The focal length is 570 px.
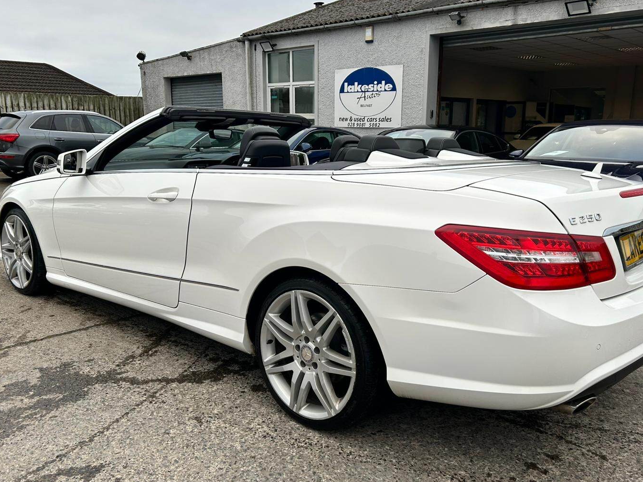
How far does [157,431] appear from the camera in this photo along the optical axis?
250 centimetres

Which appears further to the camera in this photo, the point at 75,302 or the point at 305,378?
the point at 75,302

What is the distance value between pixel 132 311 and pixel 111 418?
5.23ft

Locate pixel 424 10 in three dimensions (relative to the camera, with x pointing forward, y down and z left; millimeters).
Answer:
(12228, -4964, -2214)

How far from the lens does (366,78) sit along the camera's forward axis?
1391 centimetres

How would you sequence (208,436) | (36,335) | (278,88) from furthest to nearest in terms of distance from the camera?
(278,88)
(36,335)
(208,436)

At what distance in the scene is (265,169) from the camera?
276 centimetres

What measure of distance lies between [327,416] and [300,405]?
0.51 ft

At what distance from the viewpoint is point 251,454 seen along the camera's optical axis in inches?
92.0

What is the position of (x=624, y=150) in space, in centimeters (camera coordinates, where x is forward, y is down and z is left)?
(607, -98, -325)

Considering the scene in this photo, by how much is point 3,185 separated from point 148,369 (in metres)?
11.4

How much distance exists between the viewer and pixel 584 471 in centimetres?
222

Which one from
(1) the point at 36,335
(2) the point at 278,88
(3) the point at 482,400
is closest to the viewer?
(3) the point at 482,400

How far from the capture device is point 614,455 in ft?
7.61

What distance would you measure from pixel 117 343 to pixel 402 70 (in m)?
11.1

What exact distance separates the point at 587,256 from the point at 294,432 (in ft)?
4.62

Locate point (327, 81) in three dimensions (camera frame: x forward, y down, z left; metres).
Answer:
(14.87, -4.15, -0.17)

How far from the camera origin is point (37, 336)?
3.61 meters

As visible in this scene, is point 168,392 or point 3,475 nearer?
point 3,475

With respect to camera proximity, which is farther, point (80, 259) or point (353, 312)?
point (80, 259)

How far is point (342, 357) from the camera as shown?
2337mm

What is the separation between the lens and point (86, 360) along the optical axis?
3247 mm

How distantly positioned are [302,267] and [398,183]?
539 mm
